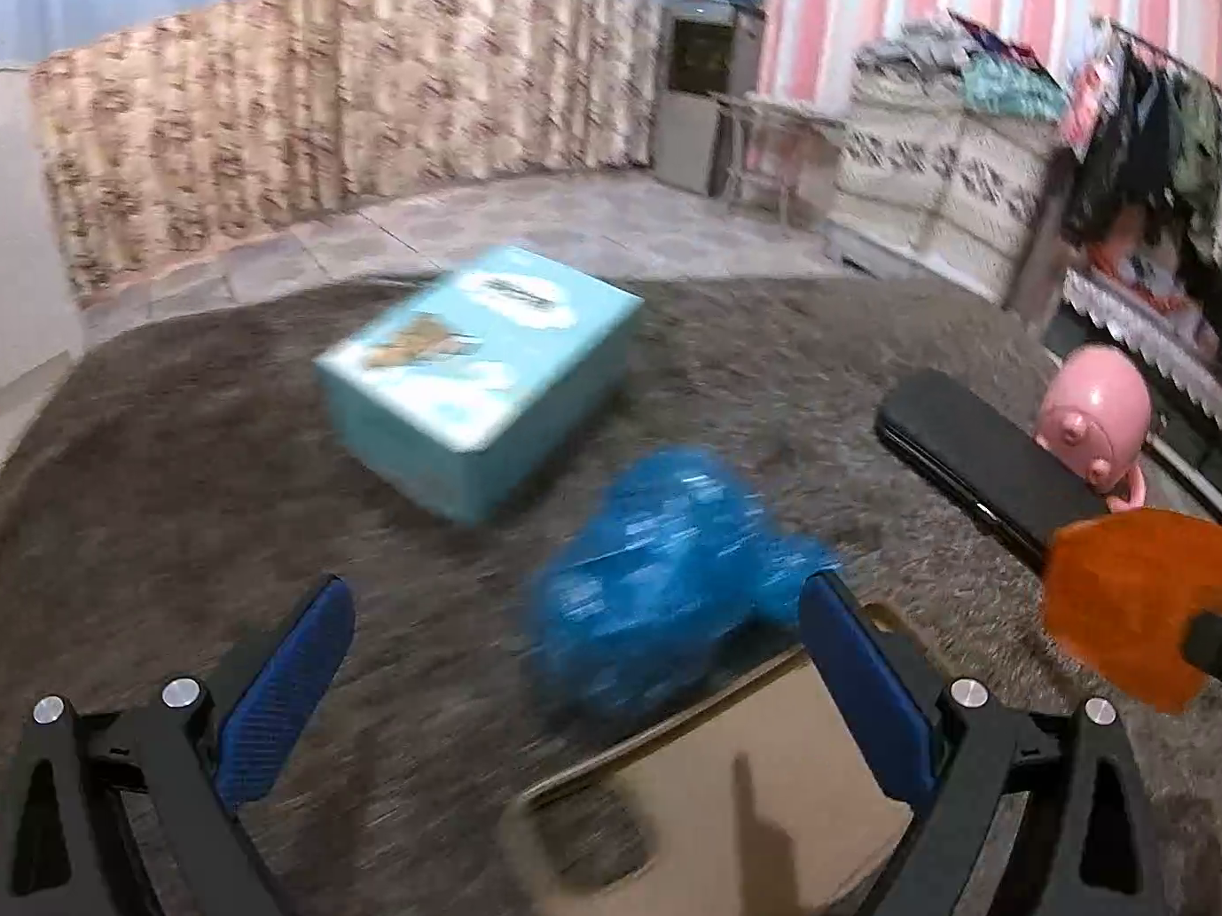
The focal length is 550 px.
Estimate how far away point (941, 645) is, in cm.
15.7
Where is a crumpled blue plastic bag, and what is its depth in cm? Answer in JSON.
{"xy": [663, 572], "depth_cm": 12.0}
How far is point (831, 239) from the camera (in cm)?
191.7
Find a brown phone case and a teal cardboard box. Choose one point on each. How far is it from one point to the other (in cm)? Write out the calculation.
Brown phone case: pixel (716, 820), depth ≈ 11.6 cm
Teal cardboard box: pixel (481, 372), depth ≈ 18.0 cm
Gap in the image plane ≈ 14.2 cm
Depth gap = 18.0 - 11.6 = 6.4 cm
Straight-line distance = √(gap in the image plane² + depth gap²) = √(14.2² + 6.4²) = 15.6 cm
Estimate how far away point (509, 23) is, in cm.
189.3
